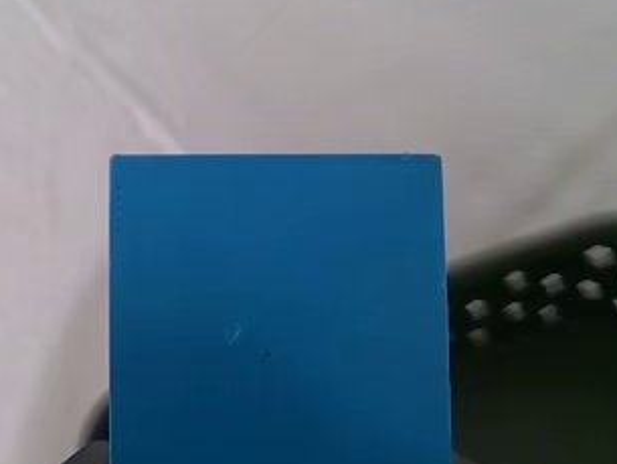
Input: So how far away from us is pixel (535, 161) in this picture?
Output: roughly 30.9 centimeters
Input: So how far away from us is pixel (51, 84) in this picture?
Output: roughly 37.2 centimeters
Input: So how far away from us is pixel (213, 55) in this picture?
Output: roughly 36.2 centimeters
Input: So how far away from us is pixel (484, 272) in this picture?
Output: roughly 23.2 centimeters
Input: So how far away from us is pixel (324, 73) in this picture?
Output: roughly 34.6 centimeters
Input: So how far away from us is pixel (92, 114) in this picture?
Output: roughly 35.8 centimeters
